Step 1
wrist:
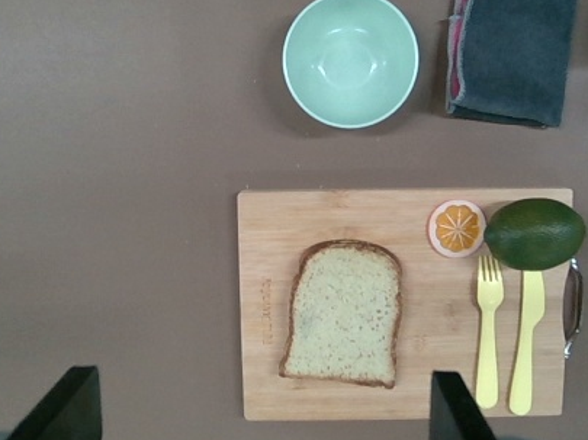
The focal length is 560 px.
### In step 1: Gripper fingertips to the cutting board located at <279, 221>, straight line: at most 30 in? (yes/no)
Yes

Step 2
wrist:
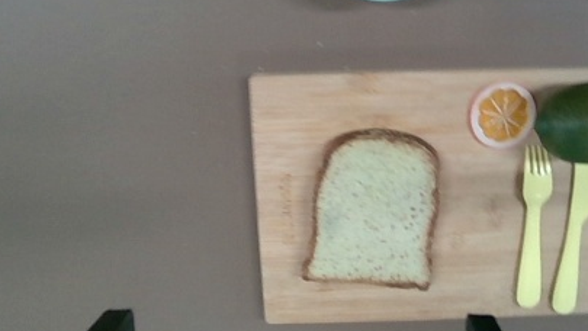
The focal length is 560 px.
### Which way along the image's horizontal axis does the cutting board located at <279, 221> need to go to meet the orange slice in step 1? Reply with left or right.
right

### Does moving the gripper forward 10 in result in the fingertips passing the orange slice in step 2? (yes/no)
No

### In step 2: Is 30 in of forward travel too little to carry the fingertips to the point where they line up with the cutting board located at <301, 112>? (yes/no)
No

